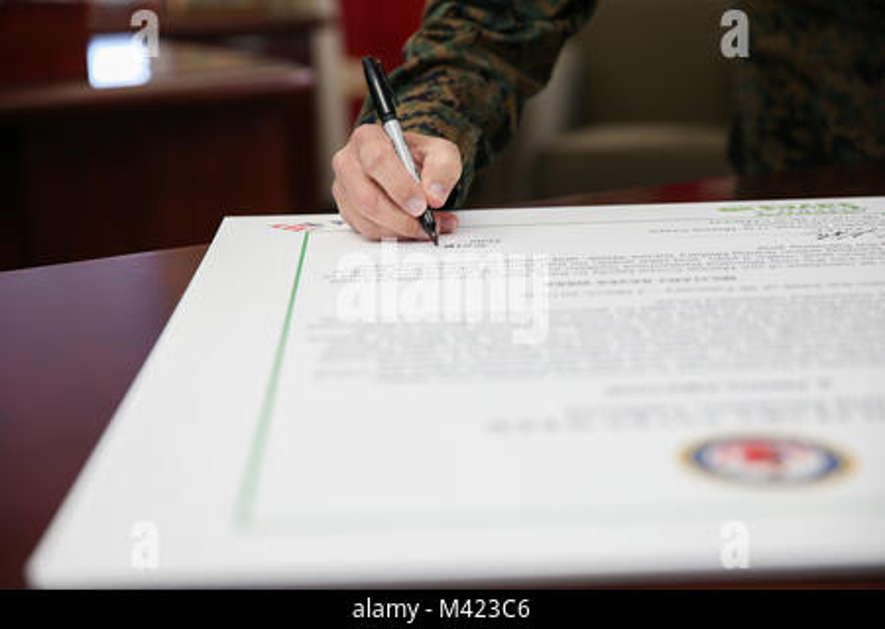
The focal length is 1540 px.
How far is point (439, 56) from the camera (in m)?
1.13
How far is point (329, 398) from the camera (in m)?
0.70
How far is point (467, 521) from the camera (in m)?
0.62
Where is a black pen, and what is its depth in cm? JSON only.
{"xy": [394, 128], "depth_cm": 98.2}
